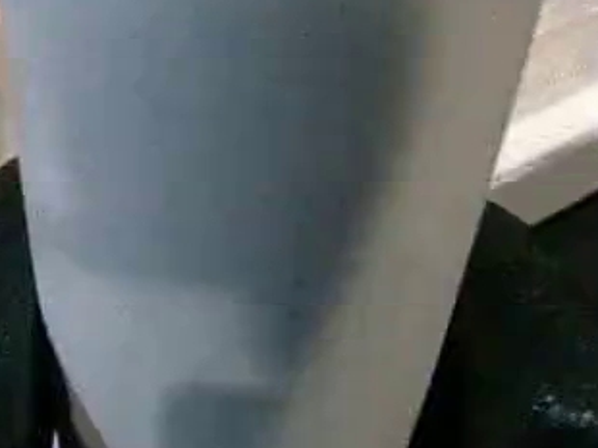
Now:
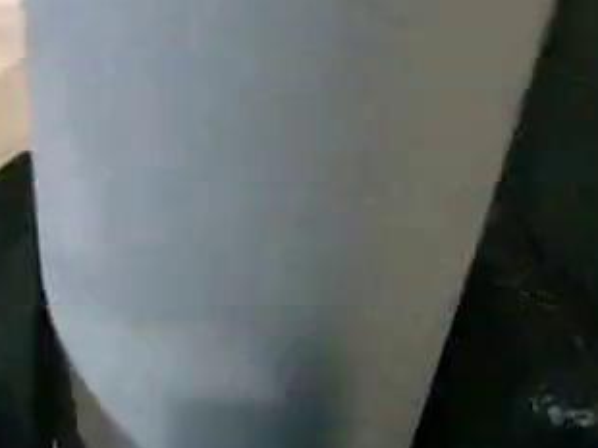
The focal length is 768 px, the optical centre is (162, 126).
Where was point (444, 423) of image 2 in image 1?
on the gripper
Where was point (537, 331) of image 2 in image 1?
on the gripper
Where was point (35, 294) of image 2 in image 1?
on the gripper
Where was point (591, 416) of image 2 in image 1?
on the gripper
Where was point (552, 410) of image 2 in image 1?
on the gripper
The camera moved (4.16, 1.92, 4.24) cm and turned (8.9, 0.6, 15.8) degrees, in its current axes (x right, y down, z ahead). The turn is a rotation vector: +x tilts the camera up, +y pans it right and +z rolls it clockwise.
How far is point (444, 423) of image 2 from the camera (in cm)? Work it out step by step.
In image 1: it moves with the camera, so can't triangulate
Depth ≈ 7.1 cm
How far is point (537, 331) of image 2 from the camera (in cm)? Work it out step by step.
In image 1: it moves with the camera, so can't triangulate
Depth ≈ 6.4 cm
